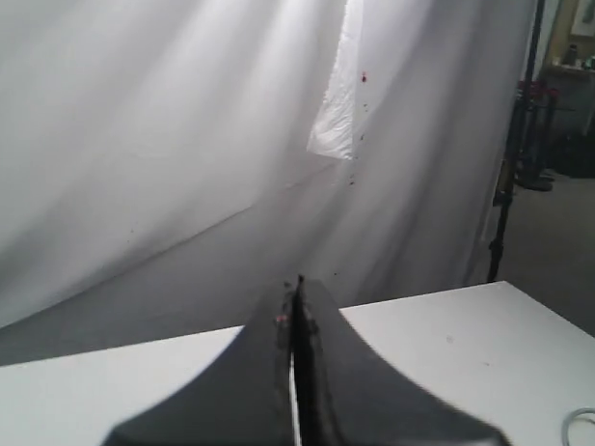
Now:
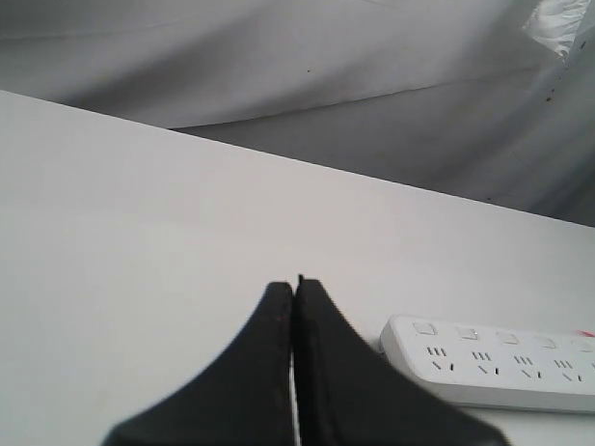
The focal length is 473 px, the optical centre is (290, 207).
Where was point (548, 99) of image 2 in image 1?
[351, 183]
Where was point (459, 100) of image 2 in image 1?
[281, 207]
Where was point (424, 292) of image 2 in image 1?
out of view
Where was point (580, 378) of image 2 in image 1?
out of view
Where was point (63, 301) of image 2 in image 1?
out of view
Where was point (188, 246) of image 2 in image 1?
out of view
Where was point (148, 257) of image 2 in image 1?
out of view
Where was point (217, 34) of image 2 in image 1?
[27, 232]
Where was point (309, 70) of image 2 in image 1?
[134, 230]
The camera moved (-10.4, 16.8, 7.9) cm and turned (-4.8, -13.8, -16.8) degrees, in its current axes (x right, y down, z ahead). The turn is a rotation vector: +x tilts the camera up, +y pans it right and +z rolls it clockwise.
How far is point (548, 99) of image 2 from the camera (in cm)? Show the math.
Match in image 1: (351, 183)
Lens distortion: small
With the camera's turn undone = (351, 183) rotated by (4.8, 13.8, 16.8) degrees = (483, 178)
Disparity in y = 178 - 99 = 79 px
Pixels from centre = 178 - 207 = -29 px
Depth = (focal length * move down - pixels from centre * move ahead) / disparity = (473 * 16.8 - (-29) * 7.9) / 79 = (7946.4 - (-229.1)) / 79 = 8175.5 / 79 = 103.5 cm
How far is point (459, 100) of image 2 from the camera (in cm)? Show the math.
Match in image 1: (281, 207)
Lens distortion: small
With the camera's turn undone = (281, 207) rotated by (4.8, 13.8, 16.8) degrees = (402, 181)
Disparity in y = 181 - 100 = 81 px
Pixels from centre = 181 - 207 = -26 px
Depth = (focal length * move down - pixels from centre * move ahead) / disparity = (473 * 16.8 - (-26) * 7.9) / 81 = (7946.4 - (-205.4)) / 81 = 8151.8 / 81 = 100.6 cm
